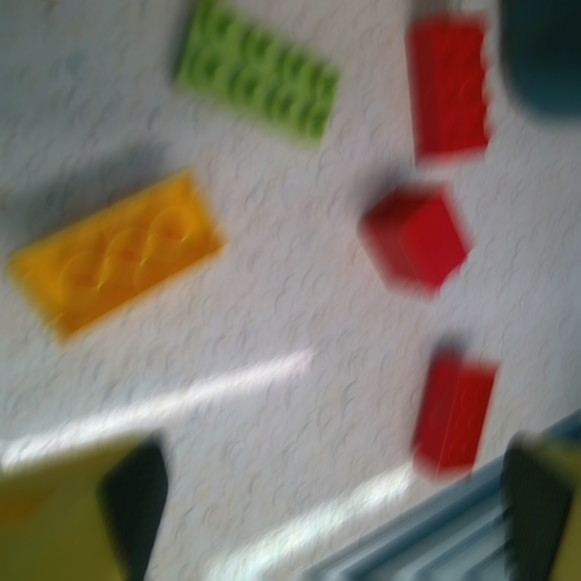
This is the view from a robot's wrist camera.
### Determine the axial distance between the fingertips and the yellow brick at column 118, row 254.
~0.079m

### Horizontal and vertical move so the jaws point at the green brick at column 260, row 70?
0.030m left / 0.066m up

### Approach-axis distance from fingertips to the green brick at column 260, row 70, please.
~0.134m

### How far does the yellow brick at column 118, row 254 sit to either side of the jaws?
0.074m left

